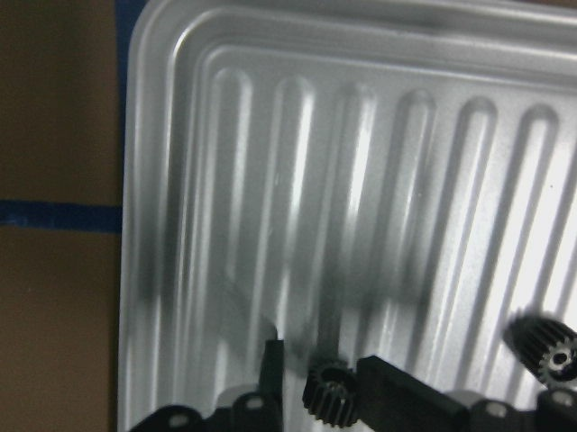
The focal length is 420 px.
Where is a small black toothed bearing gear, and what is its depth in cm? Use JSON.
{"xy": [329, 396], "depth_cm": 14.0}
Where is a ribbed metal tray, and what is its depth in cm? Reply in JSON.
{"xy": [352, 177], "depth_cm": 14.2}
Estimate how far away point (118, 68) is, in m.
0.137
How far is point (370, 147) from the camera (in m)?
0.139
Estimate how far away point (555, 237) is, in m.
0.145
